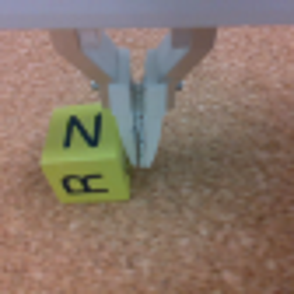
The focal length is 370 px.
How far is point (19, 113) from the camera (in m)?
0.228
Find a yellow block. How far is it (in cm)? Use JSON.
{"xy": [85, 159], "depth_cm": 17.0}
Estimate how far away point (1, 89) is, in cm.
24.5
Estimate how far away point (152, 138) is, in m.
0.173
